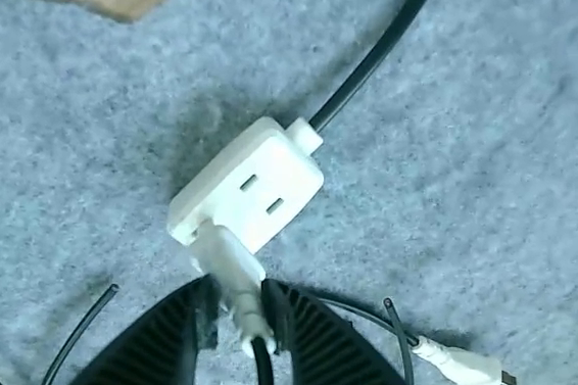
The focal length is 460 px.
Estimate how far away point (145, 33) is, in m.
0.122
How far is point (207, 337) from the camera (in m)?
0.105
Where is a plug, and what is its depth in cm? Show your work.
Location: (263, 177)
Edges: (216, 155), (284, 225)
Span in pixels = √((284 − 216)² + (225 − 155)²) = 98 px
Physical span ≈ 3.0 cm
Depth = focal length × physical span / span in pixels = 460 × 3.0 / 98 = 14.1 cm
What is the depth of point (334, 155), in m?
0.140
